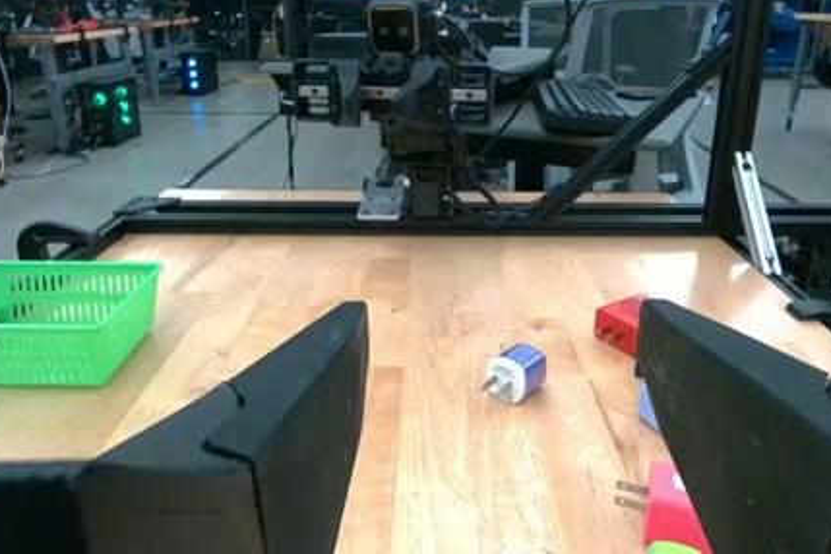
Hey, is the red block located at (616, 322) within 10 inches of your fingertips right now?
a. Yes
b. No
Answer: b
